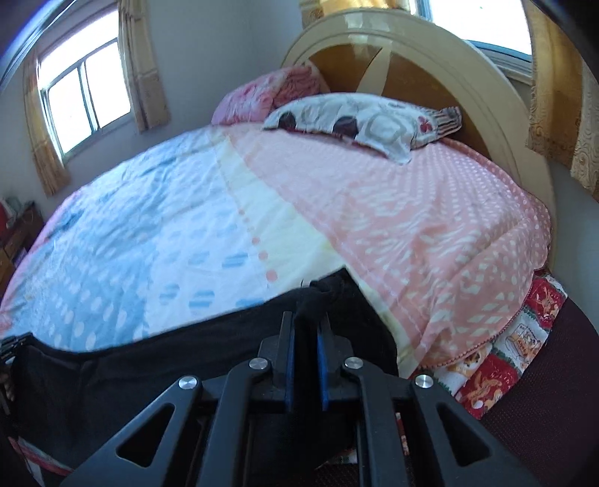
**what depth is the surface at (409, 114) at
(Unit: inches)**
16.8

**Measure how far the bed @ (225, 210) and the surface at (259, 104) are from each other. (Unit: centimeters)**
79.6

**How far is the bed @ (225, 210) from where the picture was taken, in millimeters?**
364

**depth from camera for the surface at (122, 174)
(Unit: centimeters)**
82.2

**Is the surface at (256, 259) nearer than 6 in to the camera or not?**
no

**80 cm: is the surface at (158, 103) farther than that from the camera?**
yes

